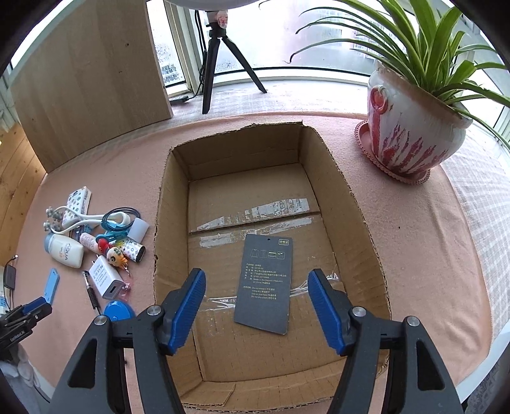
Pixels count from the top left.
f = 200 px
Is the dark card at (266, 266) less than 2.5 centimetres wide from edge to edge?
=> No.
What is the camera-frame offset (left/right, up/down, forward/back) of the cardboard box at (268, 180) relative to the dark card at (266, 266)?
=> 0.5 centimetres right; 9.6 centimetres up; 5.1 centimetres forward.
